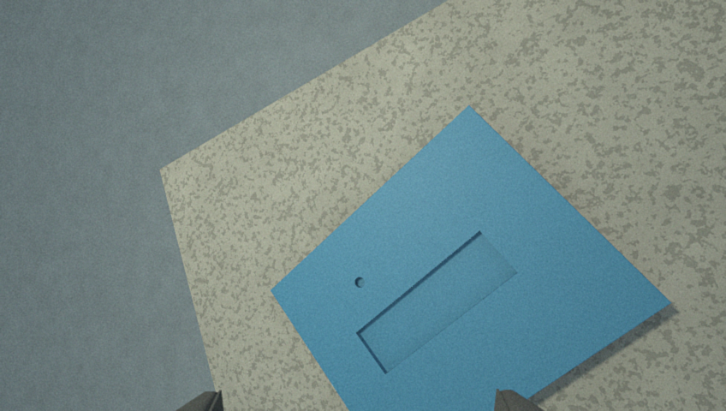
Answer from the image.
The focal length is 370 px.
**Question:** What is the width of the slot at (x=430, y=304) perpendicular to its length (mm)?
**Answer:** 35 mm

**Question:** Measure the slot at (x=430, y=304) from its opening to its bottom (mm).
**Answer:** 5 mm

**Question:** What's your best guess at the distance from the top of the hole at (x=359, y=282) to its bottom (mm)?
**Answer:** 5 mm

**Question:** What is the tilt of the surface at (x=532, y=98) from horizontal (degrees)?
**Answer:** 0°

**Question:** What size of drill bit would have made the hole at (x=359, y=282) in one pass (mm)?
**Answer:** 8 mm

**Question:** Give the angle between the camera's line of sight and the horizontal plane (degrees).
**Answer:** 69°

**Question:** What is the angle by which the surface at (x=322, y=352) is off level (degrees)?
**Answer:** 0°

